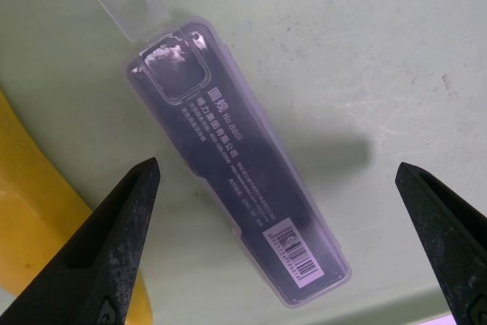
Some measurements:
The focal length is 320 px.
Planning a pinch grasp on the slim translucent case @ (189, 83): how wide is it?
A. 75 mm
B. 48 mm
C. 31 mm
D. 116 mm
C. 31 mm
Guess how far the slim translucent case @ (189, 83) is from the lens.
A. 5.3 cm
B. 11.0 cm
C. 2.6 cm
B. 11.0 cm
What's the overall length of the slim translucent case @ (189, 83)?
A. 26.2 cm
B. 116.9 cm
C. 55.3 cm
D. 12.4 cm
D. 12.4 cm
